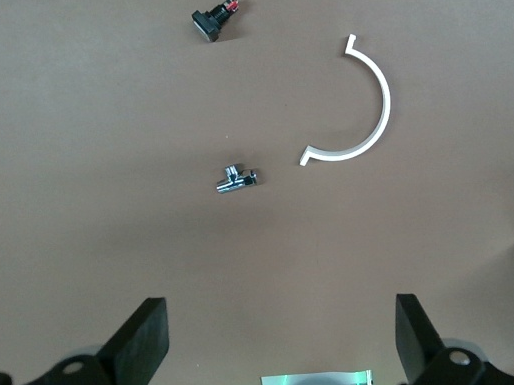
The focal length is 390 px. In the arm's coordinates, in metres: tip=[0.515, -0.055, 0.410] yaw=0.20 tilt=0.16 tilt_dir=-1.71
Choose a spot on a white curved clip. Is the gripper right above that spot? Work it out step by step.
White curved clip: pixel (315, 153)
Spot straight below the gripper: (316, 131)
Error right in the image ≈ -0.001 m
Error up in the image ≈ -0.027 m
Image right, in the arm's axes = (cos(yaw), sin(yaw)) = (cos(0.20), sin(0.20)) = (0.980, 0.199)
Image up, in the arm's axes = (-sin(yaw), cos(yaw)) = (-0.199, 0.980)
Move = error right * image right + error up * image up = -0.001 * (0.980, 0.199) + (-0.027) * (-0.199, 0.980) = (0.004, -0.027) m
Target = tip + move = (0.515, -0.055) + (0.004, -0.027) = (0.519, -0.082) m
Length of the move = sqrt(0.004^2 + (-0.027)^2) = 0.027 m
Lined up (within 0.02 m)? 0.027 >= 0.02, so no
